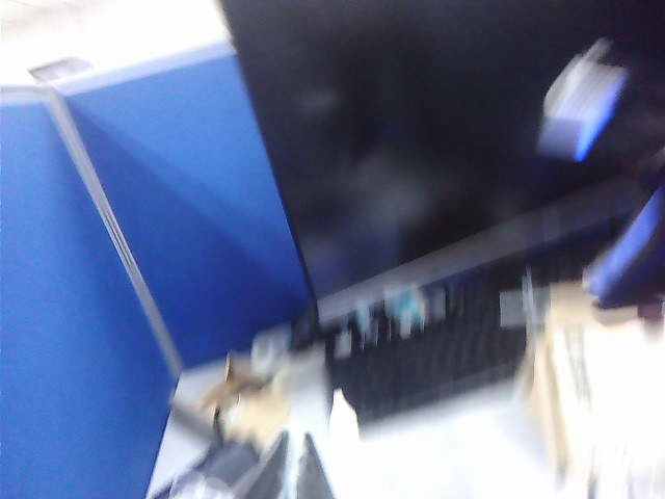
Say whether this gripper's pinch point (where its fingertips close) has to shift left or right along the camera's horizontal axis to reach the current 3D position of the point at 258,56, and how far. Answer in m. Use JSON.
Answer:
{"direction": "left", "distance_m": 0.067}

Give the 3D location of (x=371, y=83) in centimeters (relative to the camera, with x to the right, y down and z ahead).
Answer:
(3.0, -16.5, 46.8)

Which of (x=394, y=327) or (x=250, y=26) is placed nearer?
(x=250, y=26)

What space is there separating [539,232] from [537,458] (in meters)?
0.260

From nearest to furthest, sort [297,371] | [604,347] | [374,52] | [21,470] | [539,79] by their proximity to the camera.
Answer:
[21,470]
[604,347]
[374,52]
[539,79]
[297,371]

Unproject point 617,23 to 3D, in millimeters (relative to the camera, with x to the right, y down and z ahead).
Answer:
(309, -254, 528)

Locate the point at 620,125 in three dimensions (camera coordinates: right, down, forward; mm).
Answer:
(337, -151, 572)

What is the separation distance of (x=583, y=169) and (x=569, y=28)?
162 millimetres

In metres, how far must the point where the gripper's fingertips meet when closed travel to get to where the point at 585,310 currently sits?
0.395

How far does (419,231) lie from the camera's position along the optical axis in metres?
0.534

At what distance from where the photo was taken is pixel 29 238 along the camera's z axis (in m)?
0.444

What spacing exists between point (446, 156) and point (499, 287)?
24.3 cm

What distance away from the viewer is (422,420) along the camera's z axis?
55.0cm

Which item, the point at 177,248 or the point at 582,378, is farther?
the point at 177,248

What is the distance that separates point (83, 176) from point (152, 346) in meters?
0.249

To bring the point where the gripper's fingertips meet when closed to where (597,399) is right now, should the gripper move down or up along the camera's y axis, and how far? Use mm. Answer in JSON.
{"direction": "down", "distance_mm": 92}

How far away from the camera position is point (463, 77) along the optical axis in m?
0.494

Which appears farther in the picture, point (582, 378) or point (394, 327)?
point (394, 327)

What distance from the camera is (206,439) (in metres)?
0.590

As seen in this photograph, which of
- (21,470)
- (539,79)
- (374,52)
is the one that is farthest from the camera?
(539,79)

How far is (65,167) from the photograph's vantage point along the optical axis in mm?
555

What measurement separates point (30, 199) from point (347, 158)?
314 mm

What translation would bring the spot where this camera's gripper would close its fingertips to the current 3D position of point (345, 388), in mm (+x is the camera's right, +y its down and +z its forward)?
(14, 131, 486)

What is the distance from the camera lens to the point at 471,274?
71.4 centimetres

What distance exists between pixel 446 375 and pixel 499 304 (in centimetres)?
14.1

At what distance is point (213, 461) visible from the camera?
0.497 metres

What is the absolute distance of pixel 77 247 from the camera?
0.531 metres
